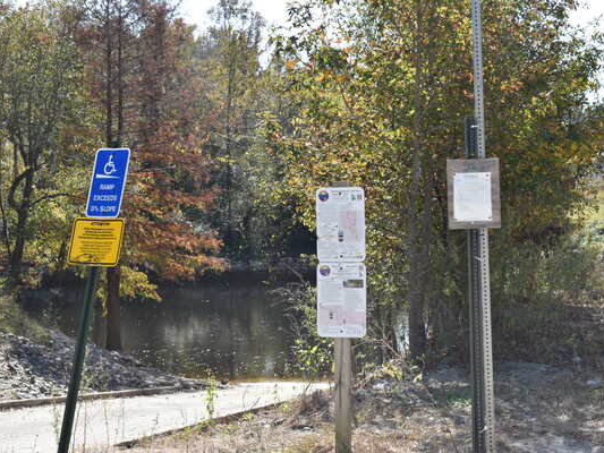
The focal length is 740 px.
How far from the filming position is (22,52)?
1875 cm

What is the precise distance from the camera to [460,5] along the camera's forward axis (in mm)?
8874

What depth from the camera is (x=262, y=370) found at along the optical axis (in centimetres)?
1952

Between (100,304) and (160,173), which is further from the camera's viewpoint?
(100,304)

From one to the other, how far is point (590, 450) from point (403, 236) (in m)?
4.40

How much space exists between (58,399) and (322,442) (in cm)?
624

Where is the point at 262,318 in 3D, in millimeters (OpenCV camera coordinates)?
(-1463, 3410, 27452)

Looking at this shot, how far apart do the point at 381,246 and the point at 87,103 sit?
12.2 metres

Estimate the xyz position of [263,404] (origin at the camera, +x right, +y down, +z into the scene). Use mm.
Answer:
(-513, 2377, 9901)

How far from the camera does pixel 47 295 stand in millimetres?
30421

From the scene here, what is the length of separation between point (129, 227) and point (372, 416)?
1311 cm

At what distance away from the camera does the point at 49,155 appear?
1989 centimetres

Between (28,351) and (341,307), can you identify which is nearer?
(341,307)

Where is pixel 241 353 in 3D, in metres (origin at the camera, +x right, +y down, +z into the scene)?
(-1.76, 3.74, 21.80)

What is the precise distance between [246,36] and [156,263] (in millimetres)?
34629

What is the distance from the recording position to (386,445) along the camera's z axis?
19.9 feet

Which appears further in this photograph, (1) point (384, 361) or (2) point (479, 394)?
(1) point (384, 361)

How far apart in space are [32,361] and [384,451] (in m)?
8.87

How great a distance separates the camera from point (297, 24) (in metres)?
9.11

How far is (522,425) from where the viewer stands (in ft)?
21.8

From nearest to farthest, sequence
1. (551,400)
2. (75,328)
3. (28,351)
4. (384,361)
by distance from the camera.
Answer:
(551,400)
(384,361)
(28,351)
(75,328)

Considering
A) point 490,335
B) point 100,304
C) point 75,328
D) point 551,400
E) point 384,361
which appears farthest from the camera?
point 100,304

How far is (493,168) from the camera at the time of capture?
16.7 ft
